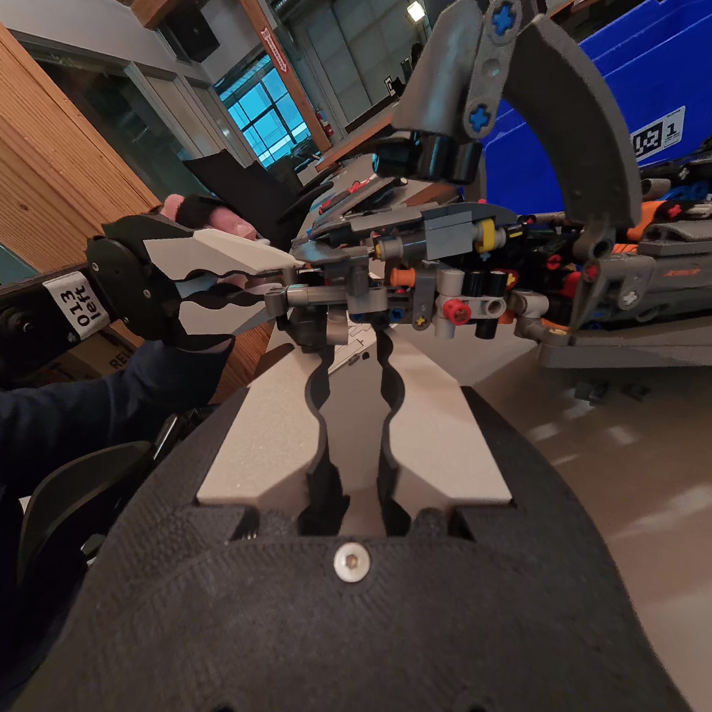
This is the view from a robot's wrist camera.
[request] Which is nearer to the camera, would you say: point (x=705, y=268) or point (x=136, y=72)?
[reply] Point (x=705, y=268)
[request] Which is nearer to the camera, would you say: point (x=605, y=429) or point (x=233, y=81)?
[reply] Point (x=605, y=429)
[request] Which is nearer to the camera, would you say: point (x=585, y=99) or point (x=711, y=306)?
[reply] Point (x=585, y=99)
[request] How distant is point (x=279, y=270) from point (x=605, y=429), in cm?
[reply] 20.0 cm
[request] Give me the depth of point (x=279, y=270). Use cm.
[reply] 16.6 cm
